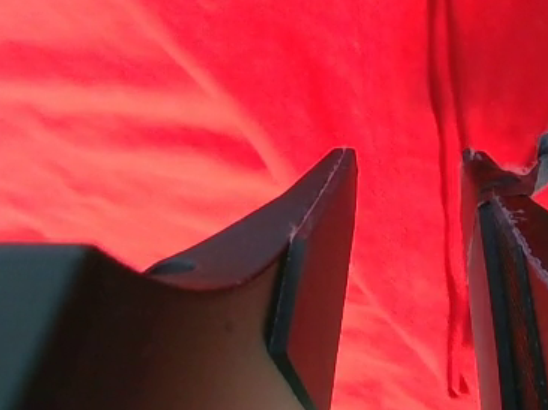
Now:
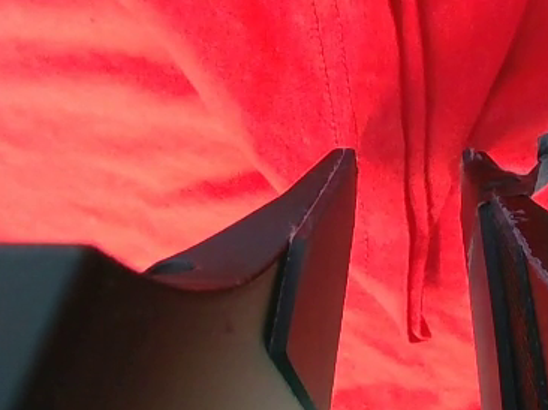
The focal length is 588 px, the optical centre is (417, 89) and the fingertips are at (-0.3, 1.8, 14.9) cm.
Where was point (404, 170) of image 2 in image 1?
[444, 240]
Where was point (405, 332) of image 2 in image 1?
[445, 388]
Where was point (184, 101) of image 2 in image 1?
[255, 172]
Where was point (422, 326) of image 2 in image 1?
[461, 383]
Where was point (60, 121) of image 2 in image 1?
[151, 184]
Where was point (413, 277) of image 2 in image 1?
[453, 338]
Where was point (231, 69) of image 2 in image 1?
[296, 148]
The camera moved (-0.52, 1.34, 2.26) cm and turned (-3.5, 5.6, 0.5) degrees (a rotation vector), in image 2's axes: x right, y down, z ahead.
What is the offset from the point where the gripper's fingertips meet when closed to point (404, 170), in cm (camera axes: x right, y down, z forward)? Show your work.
Same point in image 1: (444, 240)
Lens distortion: small
Corrected for the turn = (444, 240) rotated by (3.5, -5.6, -0.5) degrees = (388, 202)
Parallax in y = 202 - 170 = 32 px
Pixels from centre = 202 - 89 = 113 px
Depth = (focal length * move down - pixels from centre * move ahead) / parallax = (588 * 1.34 - 113 * 2.26) / 32 = (787.92 - 255.38) / 32 = 532.54 / 32 = 16.6 cm
Right of the camera = (x - centre x) * depth / focal length = (404 - 417) * 16.6 / 588 = -0.4 cm
Down from the camera = (y - centre y) * depth / focal length = (170 - 89) * 16.6 / 588 = 2.3 cm
From the fingertips = (right, down, depth) - fingertips = (-0.4, 2.3, 16.6) - (-0.3, 1.8, 14.9) = (-0.1, 0.5, 1.7) cm
Between the fingers? maybe
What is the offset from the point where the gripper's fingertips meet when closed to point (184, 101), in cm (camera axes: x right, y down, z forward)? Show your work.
Same point in image 1: (255, 172)
Lens distortion: small
Corrected for the turn = (255, 172) rotated by (3.5, -5.6, -0.5) degrees = (193, 139)
Parallax in y = 139 - 101 = 38 px
Pixels from centre = 139 - 89 = 50 px
Depth = (focal length * move down - pixels from centre * move ahead) / parallax = (588 * 1.34 - 50 * 2.26) / 38 = (787.92 - 113) / 38 = 674.92 / 38 = 17.8 cm
Right of the camera = (x - centre x) * depth / focal length = (184 - 417) * 17.8 / 588 = -7.1 cm
Down from the camera = (y - centre y) * depth / focal length = (101 - 89) * 17.8 / 588 = 0.4 cm
From the fingertips = (right, down, depth) - fingertips = (-7.1, 0.4, 17.8) - (-0.3, 1.8, 14.9) = (-6.8, -1.4, 2.9) cm
Between the fingers? no
